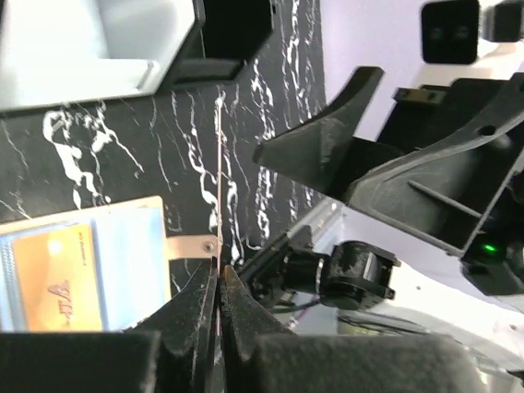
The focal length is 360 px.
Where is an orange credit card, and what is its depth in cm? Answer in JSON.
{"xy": [55, 267], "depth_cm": 23.7}
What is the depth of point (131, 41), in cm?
25.1
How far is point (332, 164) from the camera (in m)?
0.269
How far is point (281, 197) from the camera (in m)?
0.534
